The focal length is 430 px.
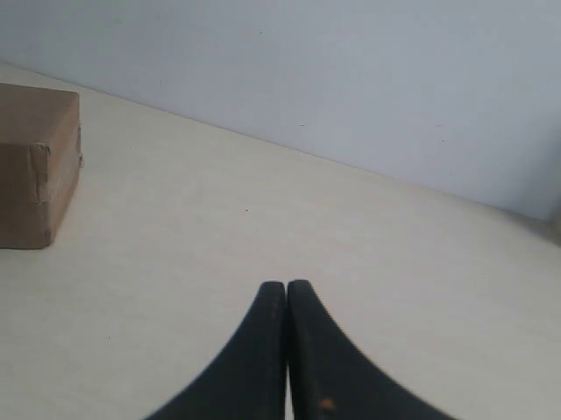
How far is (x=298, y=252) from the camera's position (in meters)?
0.47

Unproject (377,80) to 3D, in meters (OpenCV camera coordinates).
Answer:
(0.137, -0.156, 0.605)

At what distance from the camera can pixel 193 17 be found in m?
0.63

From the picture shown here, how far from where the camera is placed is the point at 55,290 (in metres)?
0.35

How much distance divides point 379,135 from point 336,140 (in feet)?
0.21

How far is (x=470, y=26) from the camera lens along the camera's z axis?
54.2 centimetres

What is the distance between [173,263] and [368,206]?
28.7 cm

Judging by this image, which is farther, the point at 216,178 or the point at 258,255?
the point at 216,178

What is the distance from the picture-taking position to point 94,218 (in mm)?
441

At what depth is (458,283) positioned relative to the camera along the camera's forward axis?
0.48 metres

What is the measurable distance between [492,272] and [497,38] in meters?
0.29

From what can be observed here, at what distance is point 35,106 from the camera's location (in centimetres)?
38.9

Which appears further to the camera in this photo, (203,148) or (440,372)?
(203,148)

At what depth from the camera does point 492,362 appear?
391 millimetres

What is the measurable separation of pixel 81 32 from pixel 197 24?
201mm

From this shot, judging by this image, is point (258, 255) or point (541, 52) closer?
point (258, 255)

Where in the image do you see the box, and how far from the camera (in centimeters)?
(36,167), 34.5 centimeters

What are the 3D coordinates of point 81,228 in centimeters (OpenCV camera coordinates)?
(-19.3, 3.5, 42.3)
